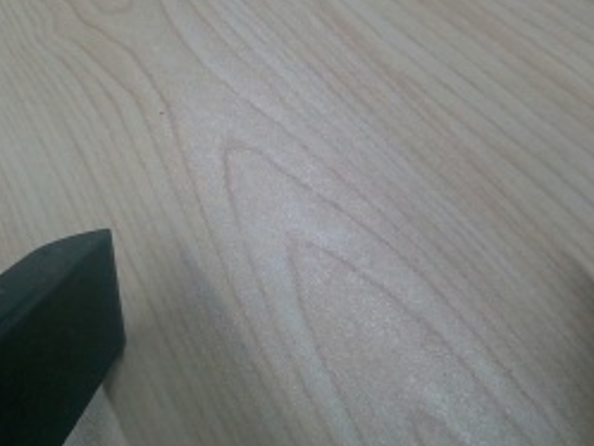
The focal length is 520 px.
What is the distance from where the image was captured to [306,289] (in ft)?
0.416

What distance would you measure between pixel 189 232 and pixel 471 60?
0.304ft

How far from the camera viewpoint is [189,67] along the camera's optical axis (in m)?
0.159

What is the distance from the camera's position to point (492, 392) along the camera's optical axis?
113mm

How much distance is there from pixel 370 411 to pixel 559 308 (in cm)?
5.0

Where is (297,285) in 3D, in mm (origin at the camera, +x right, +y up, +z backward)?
(0, -15, -127)

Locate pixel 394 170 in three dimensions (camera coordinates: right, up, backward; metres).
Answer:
(0.026, 0.014, -0.136)

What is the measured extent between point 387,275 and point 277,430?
1.69 inches

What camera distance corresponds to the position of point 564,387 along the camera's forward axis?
11.2 centimetres

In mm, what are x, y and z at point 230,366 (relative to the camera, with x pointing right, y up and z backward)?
(-15, -33, -120)

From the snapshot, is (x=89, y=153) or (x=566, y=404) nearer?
(x=566, y=404)

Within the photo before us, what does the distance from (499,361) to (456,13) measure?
10.3 centimetres

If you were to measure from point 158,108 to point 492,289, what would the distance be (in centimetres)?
10.5

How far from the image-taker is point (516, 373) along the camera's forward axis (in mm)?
115

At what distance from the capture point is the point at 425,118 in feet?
0.462

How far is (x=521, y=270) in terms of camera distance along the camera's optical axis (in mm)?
121

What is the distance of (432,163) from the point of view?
0.135 m

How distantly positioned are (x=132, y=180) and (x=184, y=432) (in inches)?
2.65

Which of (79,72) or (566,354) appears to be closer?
(566,354)

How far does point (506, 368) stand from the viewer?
4.54 inches
